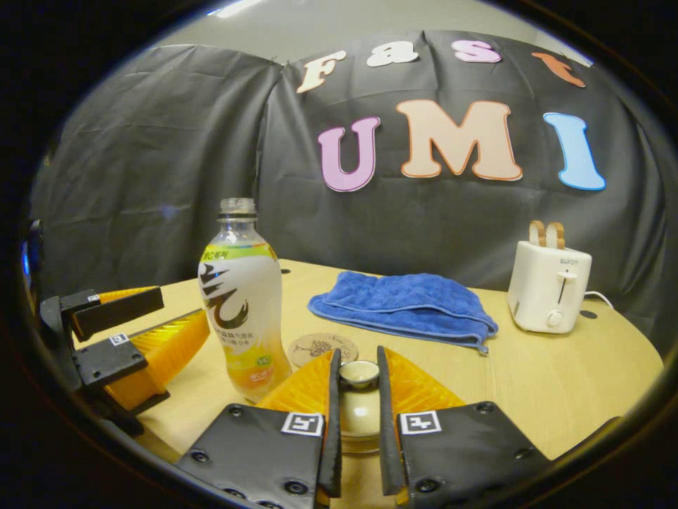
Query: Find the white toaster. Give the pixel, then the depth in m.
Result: (549, 287), 0.24 metres
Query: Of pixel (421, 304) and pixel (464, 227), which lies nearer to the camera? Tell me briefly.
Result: Going with pixel (421, 304).
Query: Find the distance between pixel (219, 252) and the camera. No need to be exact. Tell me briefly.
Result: 0.13 metres or so.
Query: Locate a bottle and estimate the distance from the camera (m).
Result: (243, 304), 0.14 metres
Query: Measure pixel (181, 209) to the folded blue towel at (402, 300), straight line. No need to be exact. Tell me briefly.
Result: 0.99 metres
